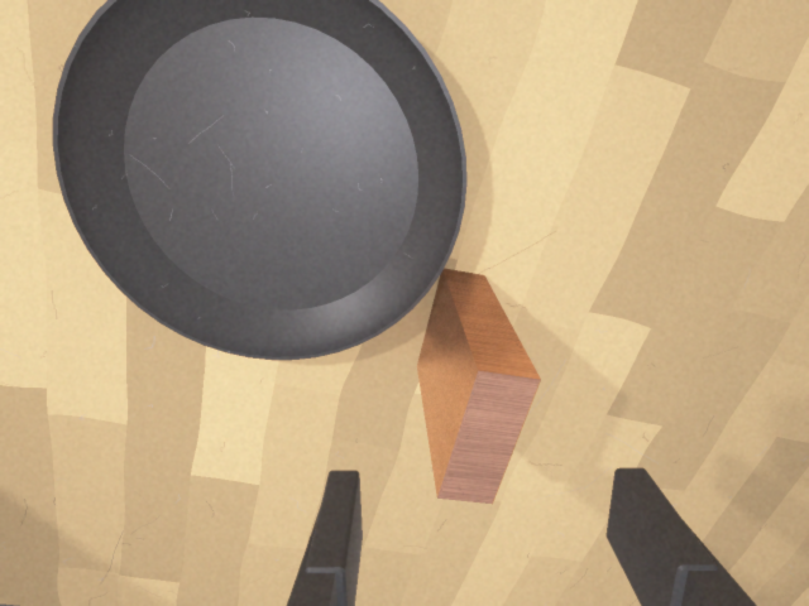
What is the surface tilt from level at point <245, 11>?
37 deg.

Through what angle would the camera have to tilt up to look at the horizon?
64 deg.

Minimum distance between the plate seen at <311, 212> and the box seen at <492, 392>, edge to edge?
0.5 centimetres.

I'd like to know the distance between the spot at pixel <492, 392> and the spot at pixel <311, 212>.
11.6 centimetres.

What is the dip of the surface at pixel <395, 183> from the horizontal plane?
0 deg.

